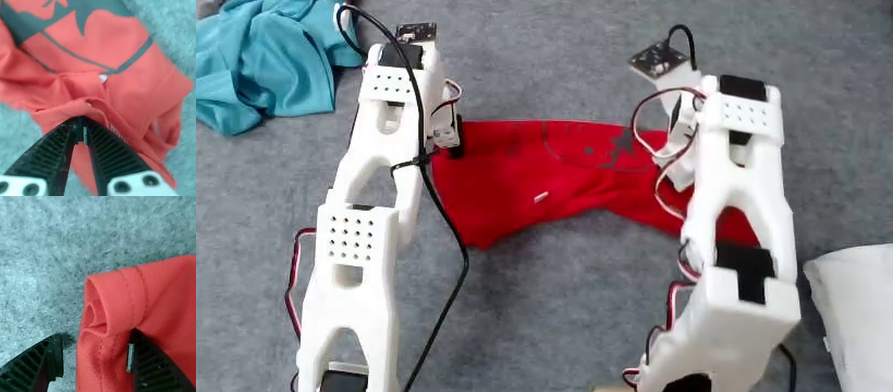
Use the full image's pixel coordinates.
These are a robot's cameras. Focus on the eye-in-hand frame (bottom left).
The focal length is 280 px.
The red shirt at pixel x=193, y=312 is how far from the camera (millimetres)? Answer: 115
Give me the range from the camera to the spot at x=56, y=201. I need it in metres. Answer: 0.10
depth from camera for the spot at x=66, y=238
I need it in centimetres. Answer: 10
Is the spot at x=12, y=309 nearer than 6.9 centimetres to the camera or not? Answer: No.
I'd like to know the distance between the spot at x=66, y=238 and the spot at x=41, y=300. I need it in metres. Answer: 0.03
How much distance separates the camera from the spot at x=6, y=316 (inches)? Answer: 5
